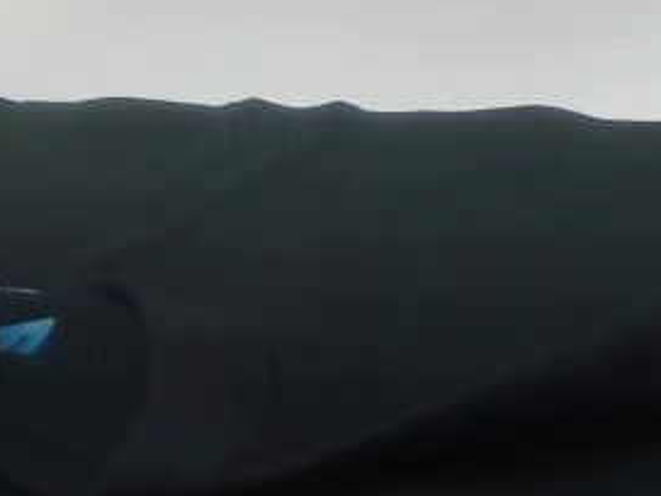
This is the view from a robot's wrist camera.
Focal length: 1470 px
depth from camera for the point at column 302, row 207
The camera is 480 mm from the point at column 302, row 207.
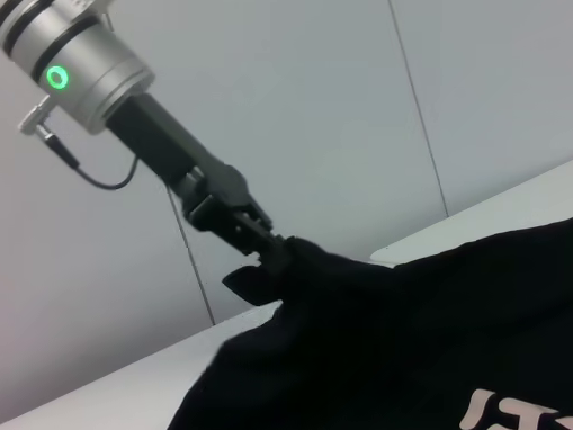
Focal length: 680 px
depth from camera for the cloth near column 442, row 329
The camera is 546 mm from the cloth near column 442, row 329.
